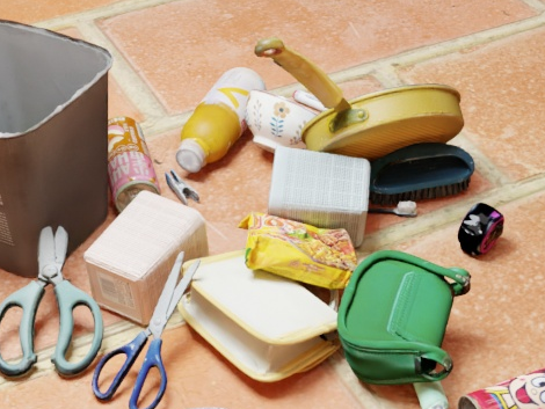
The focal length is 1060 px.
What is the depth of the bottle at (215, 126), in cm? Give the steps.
Edges: (255, 71), (181, 169)
Physical size parallel to the image plane ≈ 15.8 cm
Size in the image = sqrt((255 - 181)^2 + (169 - 71)^2) = 123 px
Depth = focal length * physical size / size in the image = 1060 * 15.8 / 123 = 136.2 cm
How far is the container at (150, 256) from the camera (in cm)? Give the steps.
Edges: (190, 207), (102, 309)
Physical size parallel to the image plane ≈ 14.5 cm
Size in the image = sqrt((190 - 102)^2 + (309 - 207)^2) = 135 px
Depth = focal length * physical size / size in the image = 1060 * 14.5 / 135 = 113.9 cm
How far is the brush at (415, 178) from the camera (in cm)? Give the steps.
Edges: (369, 178), (474, 165)
Physical size parallel to the image plane ≈ 12.9 cm
Size in the image = sqrt((474 - 369)^2 + (178 - 165)^2) = 106 px
Depth = focal length * physical size / size in the image = 1060 * 12.9 / 106 = 129.0 cm
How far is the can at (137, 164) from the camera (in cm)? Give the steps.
Edges: (111, 118), (130, 201)
Physical size parallel to the image plane ≈ 10.5 cm
Size in the image = sqrt((130 - 111)^2 + (201 - 118)^2) = 85 px
Depth = focal length * physical size / size in the image = 1060 * 10.5 / 85 = 130.9 cm
